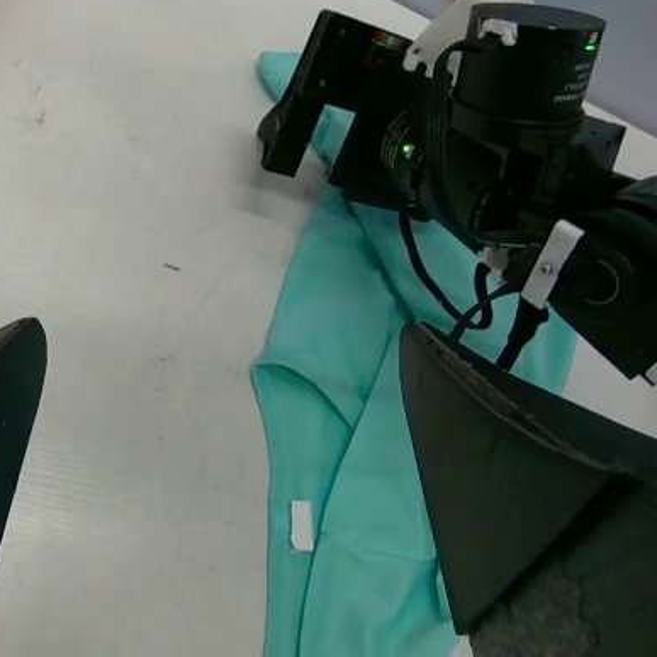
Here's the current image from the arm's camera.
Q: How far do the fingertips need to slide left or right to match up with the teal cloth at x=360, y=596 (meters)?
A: 0.068 meters right
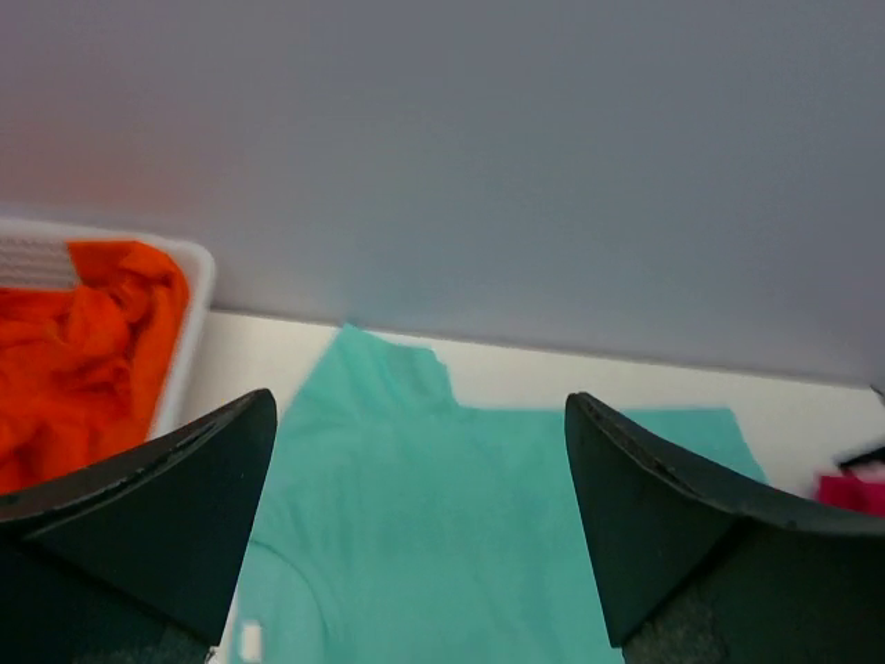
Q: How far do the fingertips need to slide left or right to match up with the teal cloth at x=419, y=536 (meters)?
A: 0.015 meters left
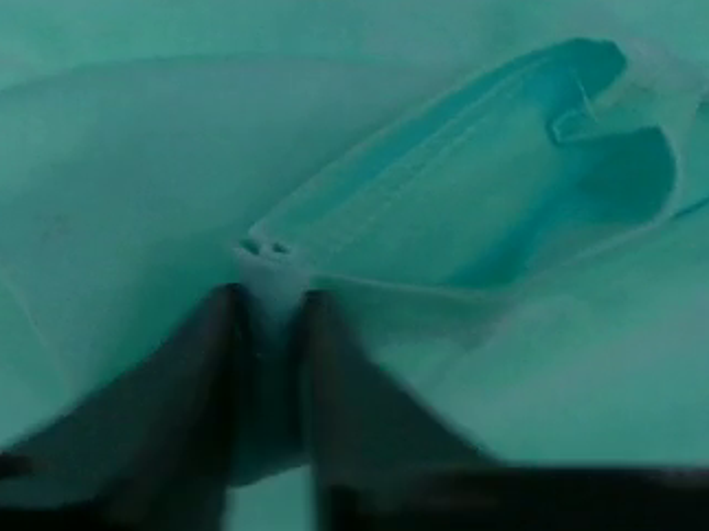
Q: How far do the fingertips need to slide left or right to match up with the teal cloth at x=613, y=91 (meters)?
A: 0.095 meters right
